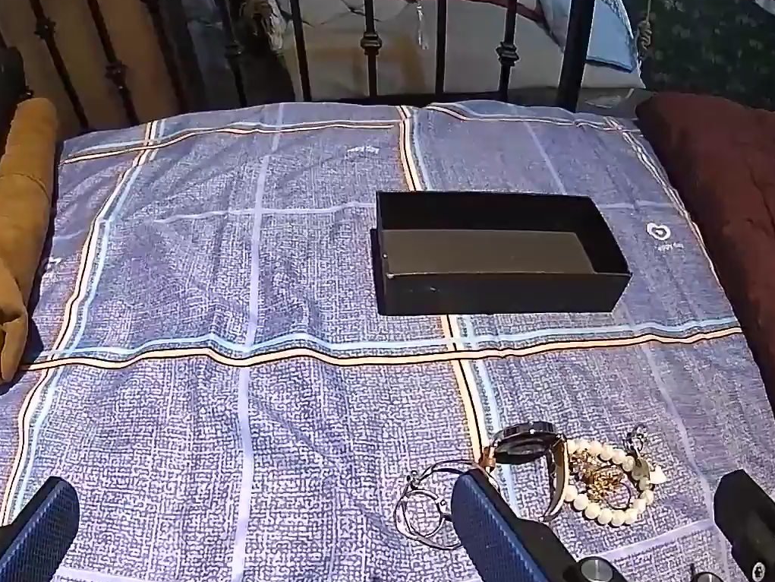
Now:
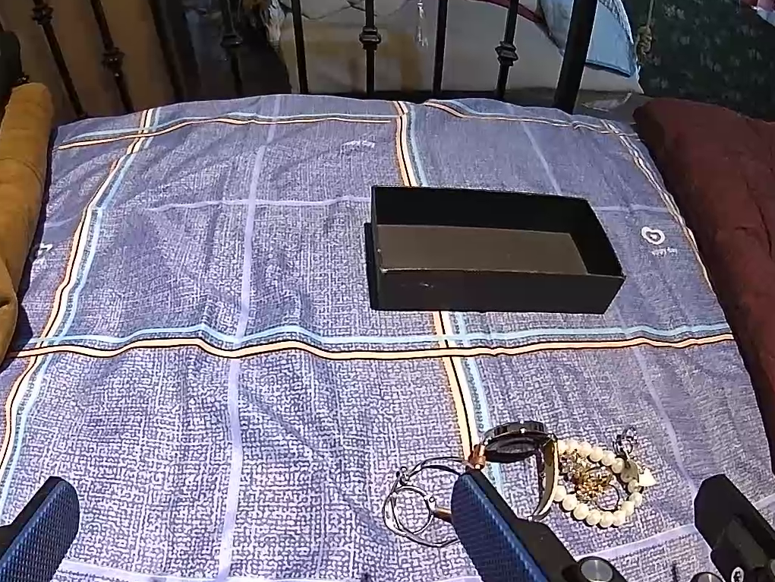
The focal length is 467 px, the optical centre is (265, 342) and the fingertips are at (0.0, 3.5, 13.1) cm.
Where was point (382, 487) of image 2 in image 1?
[393, 492]
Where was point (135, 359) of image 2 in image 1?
[146, 370]
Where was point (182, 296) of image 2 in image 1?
[191, 307]
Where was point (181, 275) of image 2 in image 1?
[189, 285]
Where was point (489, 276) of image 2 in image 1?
[495, 277]
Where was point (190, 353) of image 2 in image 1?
[199, 363]
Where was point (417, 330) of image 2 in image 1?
[425, 334]
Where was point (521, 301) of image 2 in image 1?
[528, 301]
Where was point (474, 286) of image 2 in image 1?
[481, 288]
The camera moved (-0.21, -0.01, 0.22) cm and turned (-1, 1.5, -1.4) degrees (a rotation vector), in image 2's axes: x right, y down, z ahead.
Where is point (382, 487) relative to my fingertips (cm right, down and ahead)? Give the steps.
Same point in image 1: (393, 492)
Lens distortion: small
With the camera's turn undone = (393, 492) rotated by (1, -1.5, 1.4) degrees = (376, 485)
Disparity in x = 376 - 382 = -6 px, too small to triangulate
Depth by eye ~ 24.7 cm
Right of the camera ~ 6.5 cm
Down from the camera ~ 8.1 cm
Offset = (right, down, depth) - fingertips = (6.5, 8.1, 24.7) - (0.0, 3.5, 13.1) = (6.5, 4.6, 11.6) cm
Would the fingertips close on that exact spot? no
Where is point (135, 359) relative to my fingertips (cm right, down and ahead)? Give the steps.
Same point in image 1: (146, 370)
Lens distortion: small
With the camera's turn undone = (146, 370) rotated by (1, -1.5, 1.4) degrees = (132, 359)
Disparity in x = 132 - 135 = -3 px, too small to triangulate
Depth by eye ~ 30.9 cm
Right of the camera ~ -8.9 cm
Down from the camera ~ 1.2 cm
Offset = (right, down, depth) - fingertips = (-8.9, 1.2, 30.9) - (0.0, 3.5, 13.1) = (-8.9, -2.3, 17.8) cm
Would the fingertips close on that exact spot? no
